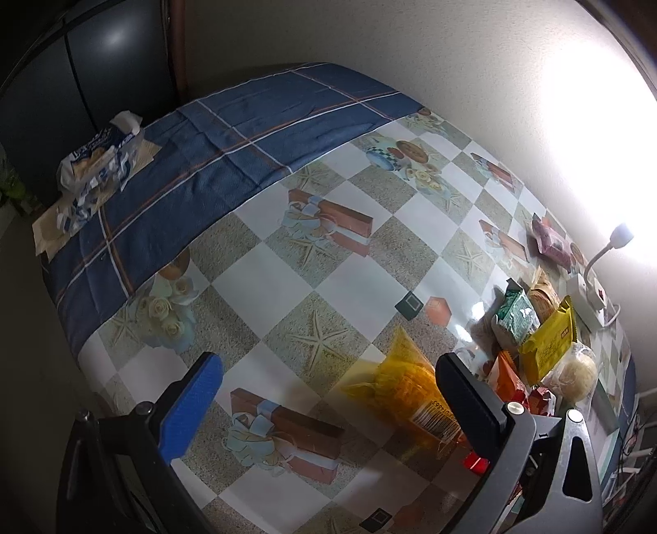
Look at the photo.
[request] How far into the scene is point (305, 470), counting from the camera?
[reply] 15.5 centimeters
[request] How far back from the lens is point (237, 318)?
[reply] 19.6 centimeters
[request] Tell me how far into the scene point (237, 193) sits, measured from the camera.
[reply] 24.6 centimeters
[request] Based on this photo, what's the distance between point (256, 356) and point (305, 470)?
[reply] 10.1 centimeters
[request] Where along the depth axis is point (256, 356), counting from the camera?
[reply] 18.7 centimeters
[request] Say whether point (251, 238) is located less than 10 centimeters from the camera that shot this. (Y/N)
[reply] N
